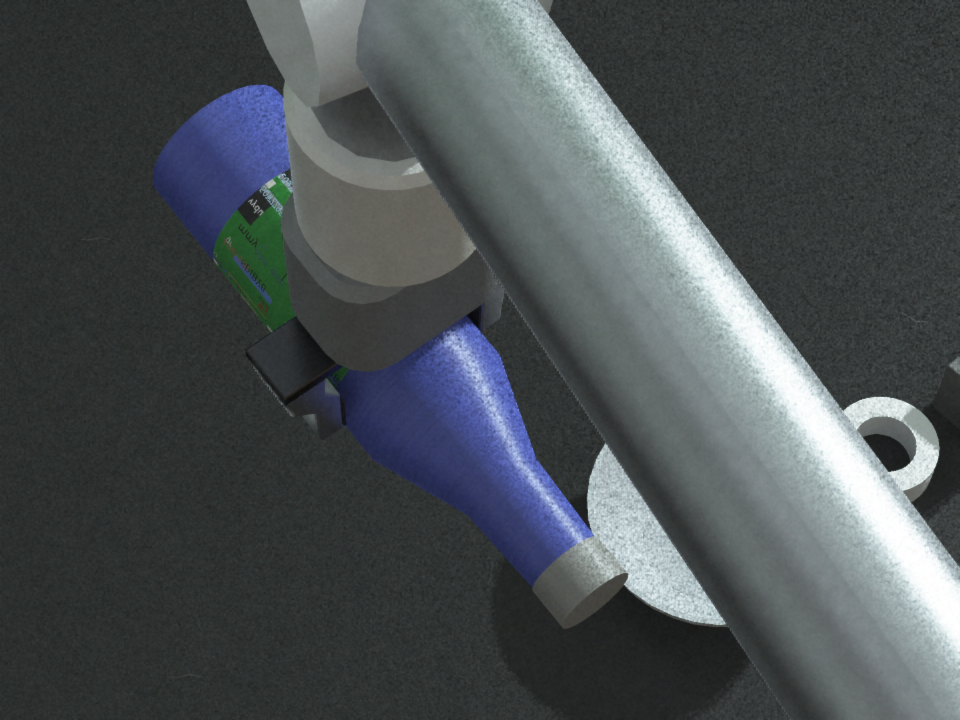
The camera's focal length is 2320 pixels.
**Question:** From where this photo was taken, how far away is the bottle located at 408,404?
1: 816 mm
2: 388 mm
**Answer:** 1

**Question:** how far past the point at 250,284 is the point at 719,235, depth-wise
1: 606 mm
2: 900 mm
3: 408 mm
**Answer:** 3

**Question:** Depth of the point at 482,613 from the viewer?
1: 2068 mm
2: 1143 mm
**Answer:** 2

**Question:** The point at 498,347 is how far from the camera?
1: 1221 mm
2: 571 mm
3: 125 mm
4: 267 mm
**Answer:** 1

**Question:** depth of the point at 872,401
1: 2141 mm
2: 654 mm
3: 3874 mm
4: 1184 mm
**Answer:** 4

**Question:** Give me the depth of the point at 663,587.
1: 612 mm
2: 175 mm
3: 1143 mm
4: 327 mm
**Answer:** 3

**Question:** What depth would a depth sensor at the camera report for the point at 406,598?
1: 5364 mm
2: 3207 mm
3: 1918 mm
4: 1147 mm
**Answer:** 4

**Question:** I want to know how far the bottle located at 408,404 is from the point at 663,587.
1: 100 mm
2: 190 mm
3: 53 mm
4: 360 mm
**Answer:** 4

